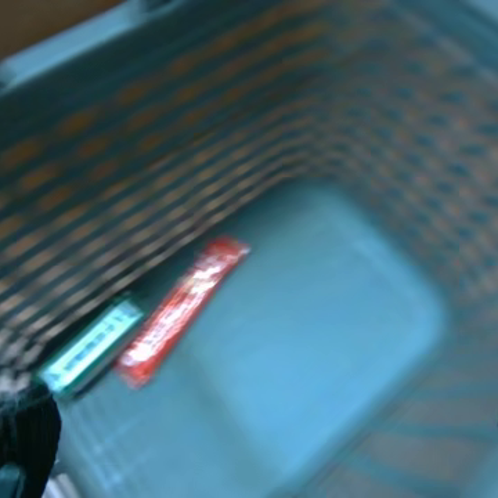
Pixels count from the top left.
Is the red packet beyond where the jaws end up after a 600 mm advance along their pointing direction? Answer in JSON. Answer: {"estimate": false}
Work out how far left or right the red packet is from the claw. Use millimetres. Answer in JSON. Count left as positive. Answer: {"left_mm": 103}
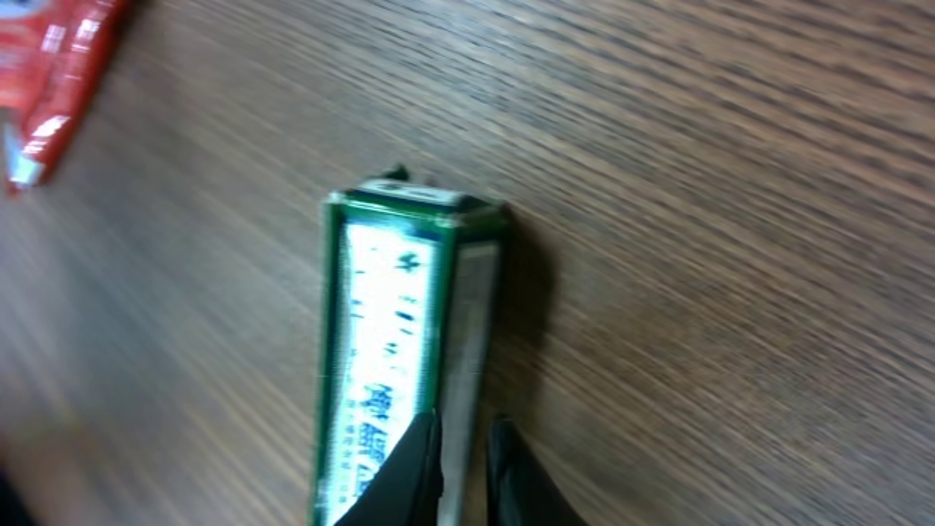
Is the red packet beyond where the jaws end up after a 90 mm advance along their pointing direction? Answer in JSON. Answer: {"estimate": true}
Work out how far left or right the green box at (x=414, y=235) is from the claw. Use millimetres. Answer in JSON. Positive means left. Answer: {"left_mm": 10}
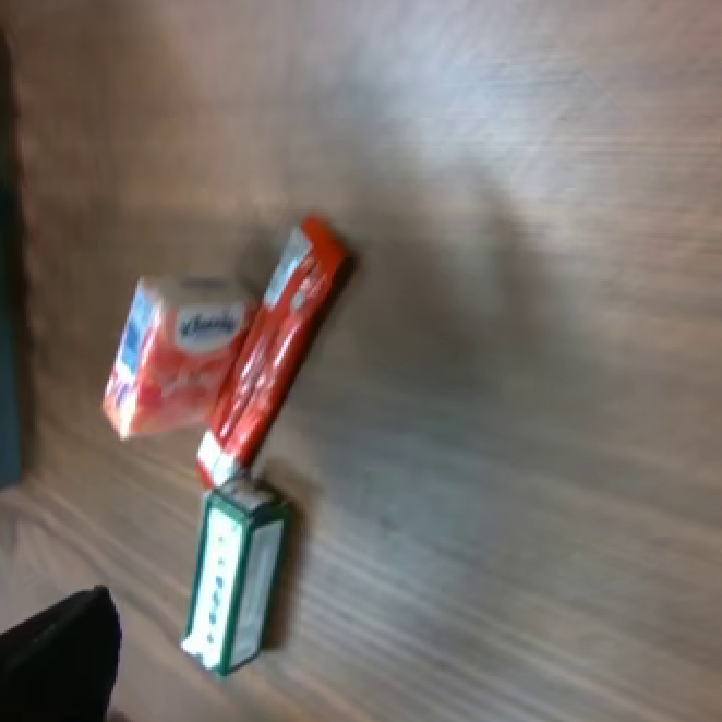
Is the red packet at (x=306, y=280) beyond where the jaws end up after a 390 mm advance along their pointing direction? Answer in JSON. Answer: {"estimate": false}
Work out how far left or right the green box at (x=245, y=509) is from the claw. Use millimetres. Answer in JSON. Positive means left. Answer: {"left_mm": 87}
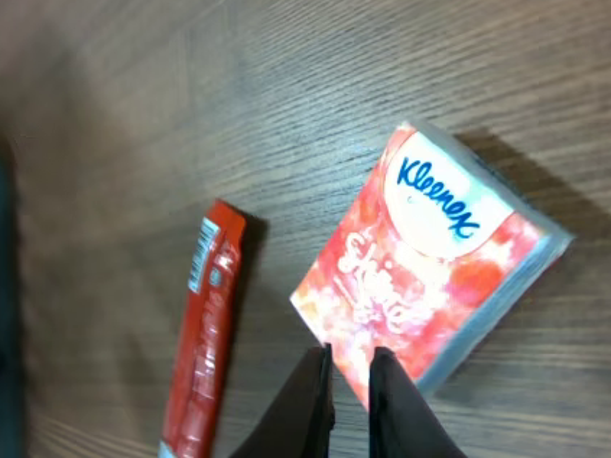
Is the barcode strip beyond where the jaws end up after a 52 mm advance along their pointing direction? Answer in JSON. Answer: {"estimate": true}
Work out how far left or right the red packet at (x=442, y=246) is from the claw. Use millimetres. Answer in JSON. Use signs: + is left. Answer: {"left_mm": -24}
